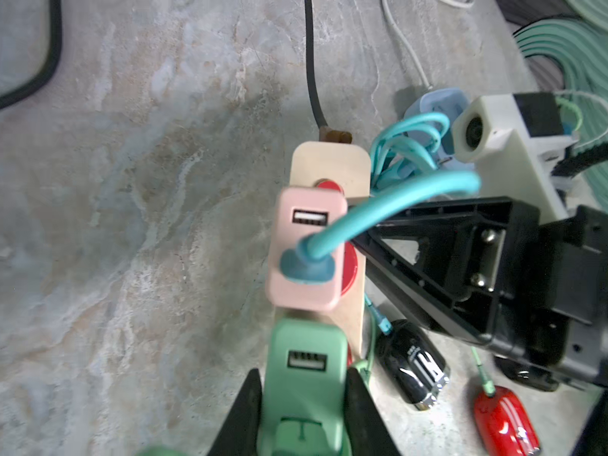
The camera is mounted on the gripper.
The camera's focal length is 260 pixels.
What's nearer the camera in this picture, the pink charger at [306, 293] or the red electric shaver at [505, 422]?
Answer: the pink charger
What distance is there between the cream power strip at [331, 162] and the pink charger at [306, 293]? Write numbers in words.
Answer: eight centimetres
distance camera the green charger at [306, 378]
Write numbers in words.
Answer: eight centimetres
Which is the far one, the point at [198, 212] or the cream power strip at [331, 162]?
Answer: the point at [198, 212]
